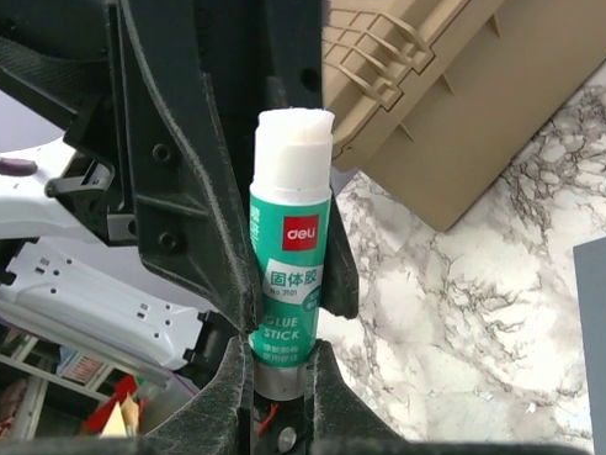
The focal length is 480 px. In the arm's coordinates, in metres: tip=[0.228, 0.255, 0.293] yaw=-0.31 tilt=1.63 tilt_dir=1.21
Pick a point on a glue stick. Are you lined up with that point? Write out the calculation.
Glue stick: pixel (291, 190)
Going straight down, the gripper lands at: (291, 350)
Offset right in the image: about 0.043 m
Offset up in the image: about -0.002 m
Image right, in the arm's axes = (cos(yaw), sin(yaw)) = (cos(-0.31), sin(-0.31)) = (0.952, -0.305)
Image up, in the arm's axes = (-sin(yaw), cos(yaw)) = (0.305, 0.952)
Move = offset right * image right + offset up * image up = 0.043 * (0.952, -0.305) + (-0.002) * (0.305, 0.952) = (0.040, -0.015) m
Goal = tip + move = (0.228, 0.255) + (0.040, -0.015) = (0.268, 0.240) m
Length of the move = sqrt(0.040^2 + (-0.015)^2) = 0.043 m
Lined up (within 0.02 m)? 0.043 >= 0.02, so no
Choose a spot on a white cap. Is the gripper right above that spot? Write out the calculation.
White cap: pixel (294, 141)
Going straight down, the gripper lands at: (291, 350)
Offset right in the image: about 0.051 m
Offset up in the image: about 0.002 m
Image right, in the arm's axes = (cos(yaw), sin(yaw)) = (cos(-0.31), sin(-0.31)) = (0.952, -0.305)
Image up, in the arm's axes = (-sin(yaw), cos(yaw)) = (0.305, 0.952)
Move = offset right * image right + offset up * image up = 0.051 * (0.952, -0.305) + 0.002 * (0.305, 0.952) = (0.049, -0.014) m
Goal = tip + move = (0.228, 0.255) + (0.049, -0.014) = (0.277, 0.241) m
Length of the move = sqrt(0.049^2 + (-0.014)^2) = 0.051 m
Lined up (within 0.02 m)? 0.051 >= 0.02, so no
